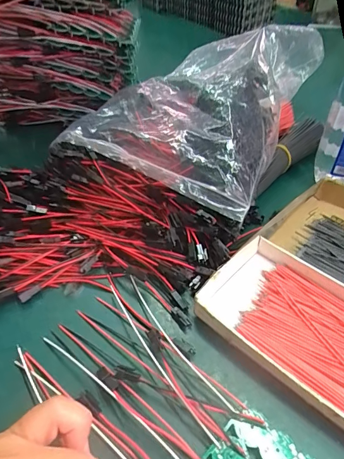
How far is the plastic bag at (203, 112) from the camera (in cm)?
41.3
